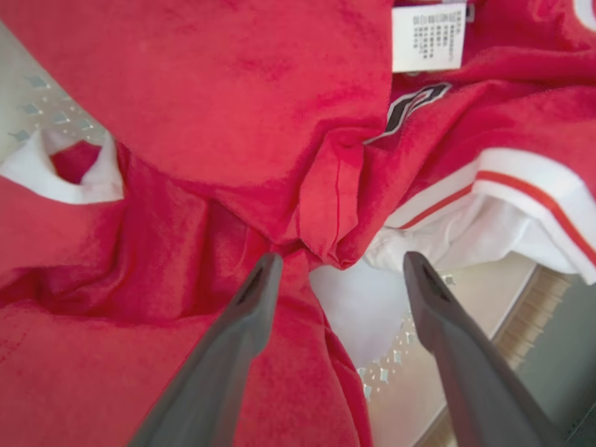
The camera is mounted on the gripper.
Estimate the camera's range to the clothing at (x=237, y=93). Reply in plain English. The camera sees the clothing at (x=237, y=93) at a depth of 14 cm.
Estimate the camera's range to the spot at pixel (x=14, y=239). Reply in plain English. The camera sees the spot at pixel (x=14, y=239) at a depth of 13 cm.
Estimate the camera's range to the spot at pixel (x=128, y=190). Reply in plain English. The camera sees the spot at pixel (x=128, y=190) at a depth of 15 cm.
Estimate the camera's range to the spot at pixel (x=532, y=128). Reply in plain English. The camera sees the spot at pixel (x=532, y=128) at a depth of 9 cm.
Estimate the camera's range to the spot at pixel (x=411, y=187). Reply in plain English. The camera sees the spot at pixel (x=411, y=187) at a depth of 14 cm.
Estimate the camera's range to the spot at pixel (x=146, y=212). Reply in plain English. The camera sees the spot at pixel (x=146, y=212) at a depth of 15 cm.
